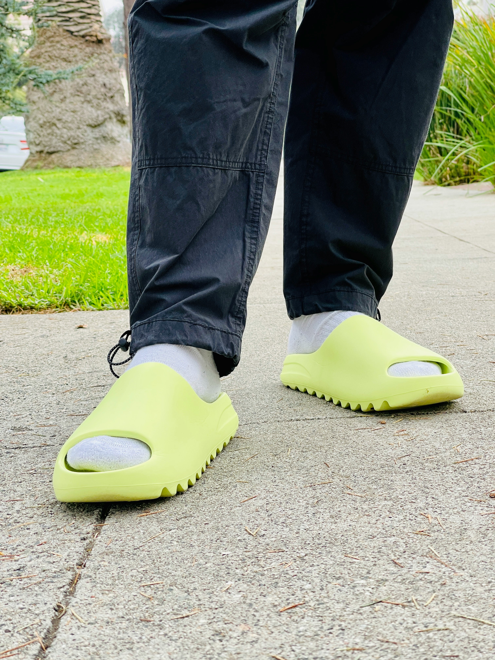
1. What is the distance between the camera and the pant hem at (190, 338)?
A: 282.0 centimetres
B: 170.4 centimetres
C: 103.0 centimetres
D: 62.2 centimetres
C
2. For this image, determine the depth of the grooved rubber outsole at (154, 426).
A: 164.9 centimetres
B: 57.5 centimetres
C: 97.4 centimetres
C
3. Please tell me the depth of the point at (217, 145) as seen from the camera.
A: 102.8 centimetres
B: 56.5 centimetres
A
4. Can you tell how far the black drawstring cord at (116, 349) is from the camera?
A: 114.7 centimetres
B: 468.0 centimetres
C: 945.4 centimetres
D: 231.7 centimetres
A
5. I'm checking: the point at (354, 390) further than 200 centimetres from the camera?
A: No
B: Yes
A
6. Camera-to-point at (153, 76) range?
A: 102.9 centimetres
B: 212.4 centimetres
A
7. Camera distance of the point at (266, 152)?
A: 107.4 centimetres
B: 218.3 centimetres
A
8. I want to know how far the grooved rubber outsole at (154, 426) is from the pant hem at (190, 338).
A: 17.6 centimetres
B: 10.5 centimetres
B
